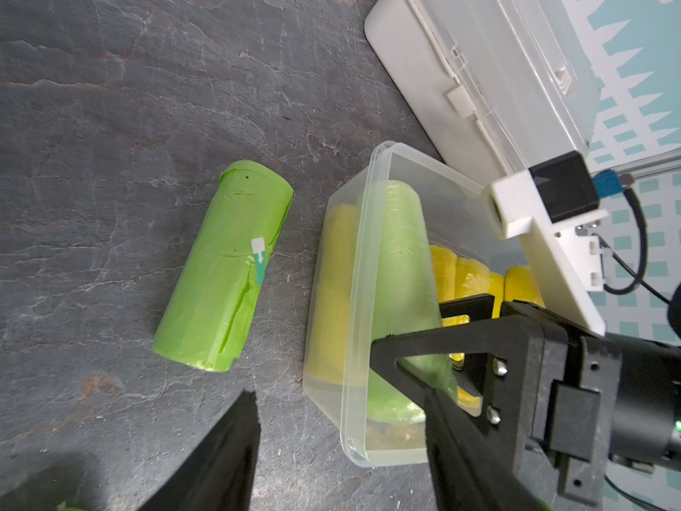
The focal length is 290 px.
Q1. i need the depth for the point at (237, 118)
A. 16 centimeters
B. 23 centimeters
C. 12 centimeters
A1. B.

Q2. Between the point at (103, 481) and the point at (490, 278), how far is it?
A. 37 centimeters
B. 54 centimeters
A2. A.

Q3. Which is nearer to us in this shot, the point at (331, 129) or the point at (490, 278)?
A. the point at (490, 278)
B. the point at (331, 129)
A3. B.

